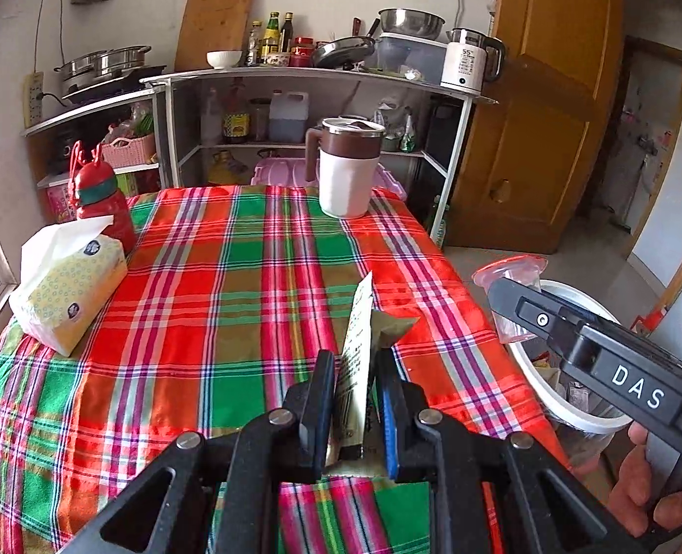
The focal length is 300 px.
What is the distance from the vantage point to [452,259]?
1309mm

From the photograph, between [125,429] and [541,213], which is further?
[541,213]

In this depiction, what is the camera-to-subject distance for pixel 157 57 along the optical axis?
34.86 inches

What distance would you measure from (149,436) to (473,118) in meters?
1.338

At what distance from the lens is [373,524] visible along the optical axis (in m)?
0.145

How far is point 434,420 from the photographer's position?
0.075 metres

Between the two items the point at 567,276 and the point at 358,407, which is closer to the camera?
the point at 358,407

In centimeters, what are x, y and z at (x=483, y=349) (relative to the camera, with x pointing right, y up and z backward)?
(14.0, -7.1, -26.9)

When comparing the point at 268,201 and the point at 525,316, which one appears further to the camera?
the point at 268,201

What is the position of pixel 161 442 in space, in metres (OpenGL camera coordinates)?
(-0.133, -0.120, -0.170)

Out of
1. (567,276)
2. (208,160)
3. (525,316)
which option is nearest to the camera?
(525,316)

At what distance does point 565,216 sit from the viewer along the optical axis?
1308mm

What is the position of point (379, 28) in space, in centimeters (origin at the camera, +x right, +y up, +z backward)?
(15.3, 107.7, -98.1)

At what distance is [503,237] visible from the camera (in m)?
1.372

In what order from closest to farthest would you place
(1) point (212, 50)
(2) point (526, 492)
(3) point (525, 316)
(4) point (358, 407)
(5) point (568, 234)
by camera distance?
(2) point (526, 492), (4) point (358, 407), (3) point (525, 316), (1) point (212, 50), (5) point (568, 234)

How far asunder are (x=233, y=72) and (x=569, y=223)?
8.291 feet

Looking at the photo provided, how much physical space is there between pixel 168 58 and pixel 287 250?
1266mm

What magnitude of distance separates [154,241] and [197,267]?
10.1 centimetres

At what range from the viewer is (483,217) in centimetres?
129.5

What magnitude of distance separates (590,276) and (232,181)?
2.032m

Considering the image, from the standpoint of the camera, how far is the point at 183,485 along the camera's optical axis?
0.165ft

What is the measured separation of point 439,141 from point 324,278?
1117mm

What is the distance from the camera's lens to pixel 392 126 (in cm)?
116.0
